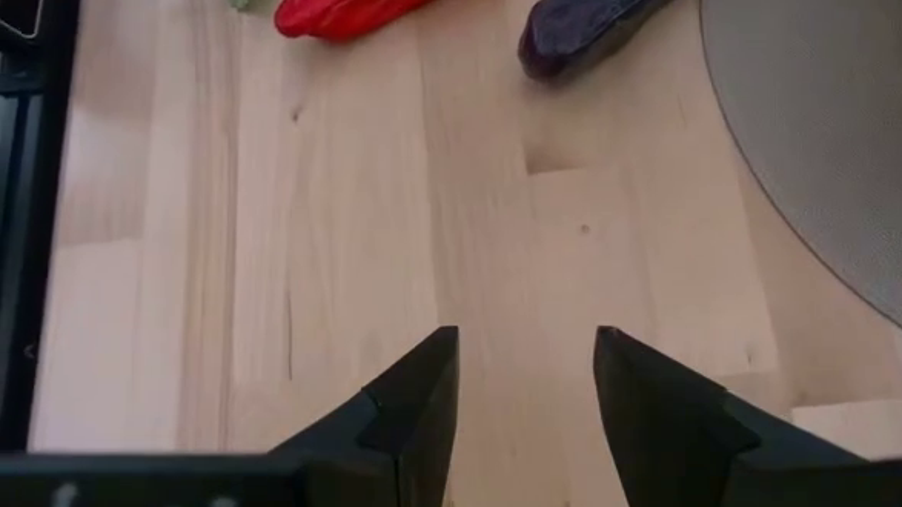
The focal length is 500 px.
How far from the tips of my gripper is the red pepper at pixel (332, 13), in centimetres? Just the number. 20.7
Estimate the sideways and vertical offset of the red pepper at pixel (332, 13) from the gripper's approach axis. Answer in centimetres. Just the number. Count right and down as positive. [-8.5, -8.4]
